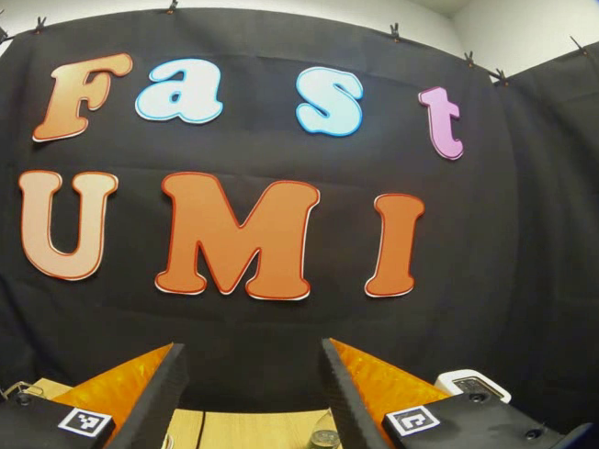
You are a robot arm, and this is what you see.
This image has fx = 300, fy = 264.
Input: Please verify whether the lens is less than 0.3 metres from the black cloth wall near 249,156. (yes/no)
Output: no
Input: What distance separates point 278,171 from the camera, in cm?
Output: roughly 67 centimetres
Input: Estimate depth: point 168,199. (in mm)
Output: roughly 613 millimetres
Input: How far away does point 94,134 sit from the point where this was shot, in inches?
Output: roughly 22 inches
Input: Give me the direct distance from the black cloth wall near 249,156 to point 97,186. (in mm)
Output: roughly 377 millimetres
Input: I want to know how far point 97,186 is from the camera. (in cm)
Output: roughly 57 centimetres
